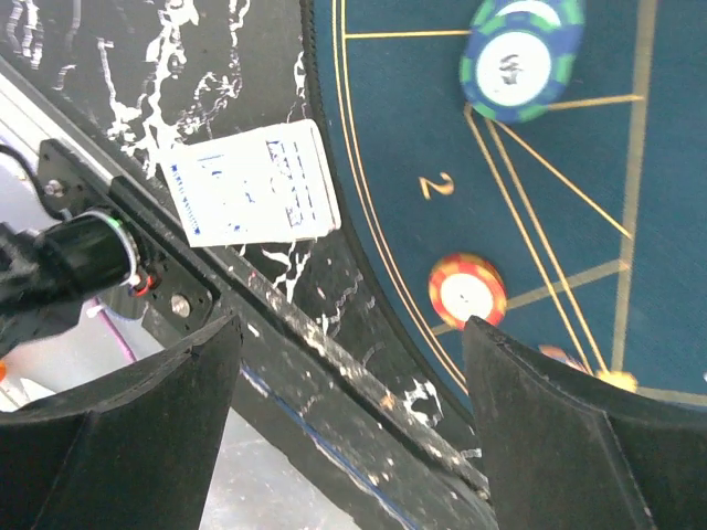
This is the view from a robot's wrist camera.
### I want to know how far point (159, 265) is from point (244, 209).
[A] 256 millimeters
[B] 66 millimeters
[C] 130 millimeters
C

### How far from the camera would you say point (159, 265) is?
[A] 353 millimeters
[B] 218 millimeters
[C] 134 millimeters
A

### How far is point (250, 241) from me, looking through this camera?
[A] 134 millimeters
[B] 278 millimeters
B

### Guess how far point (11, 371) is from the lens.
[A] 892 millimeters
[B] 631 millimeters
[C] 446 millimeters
B

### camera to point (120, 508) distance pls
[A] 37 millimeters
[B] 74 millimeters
B

